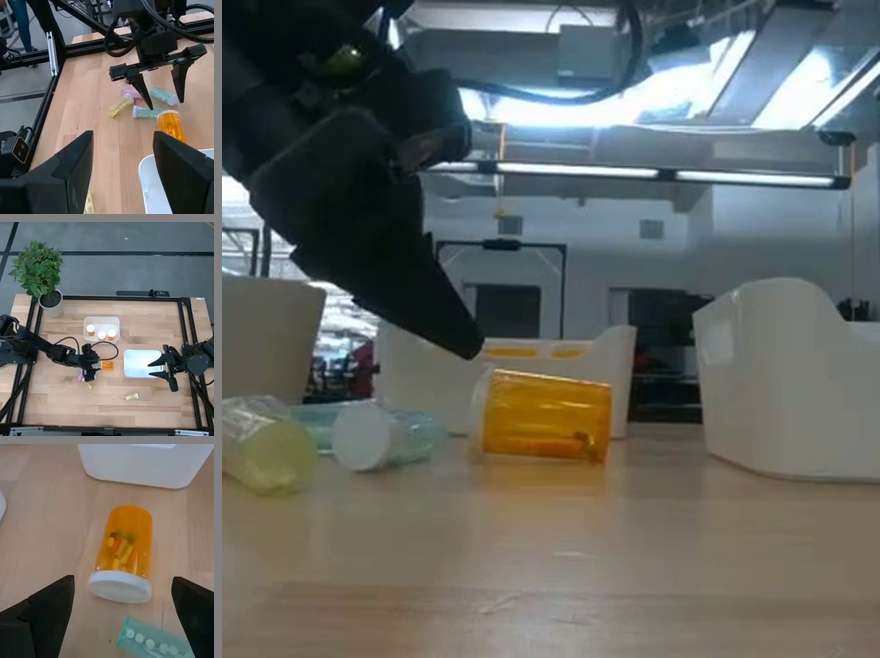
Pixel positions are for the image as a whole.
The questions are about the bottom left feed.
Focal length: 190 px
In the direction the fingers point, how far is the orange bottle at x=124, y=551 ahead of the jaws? 4.0 centimeters
